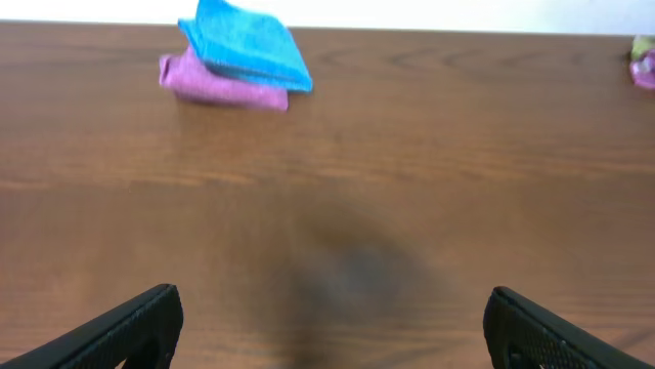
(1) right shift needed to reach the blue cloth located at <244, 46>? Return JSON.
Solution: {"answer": false}
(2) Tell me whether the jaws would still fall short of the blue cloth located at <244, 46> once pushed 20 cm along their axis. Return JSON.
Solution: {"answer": true}
